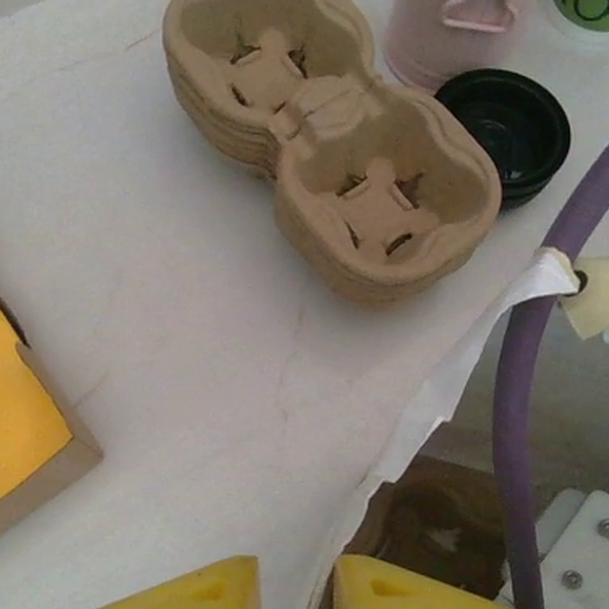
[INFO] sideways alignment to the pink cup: Right 10 centimetres.
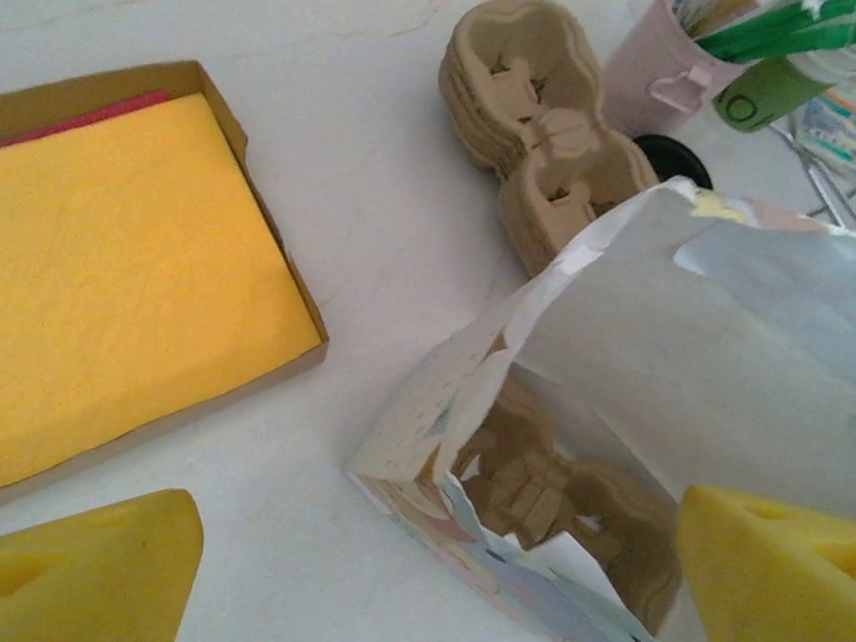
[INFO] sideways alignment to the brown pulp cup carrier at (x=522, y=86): Right 7 centimetres.
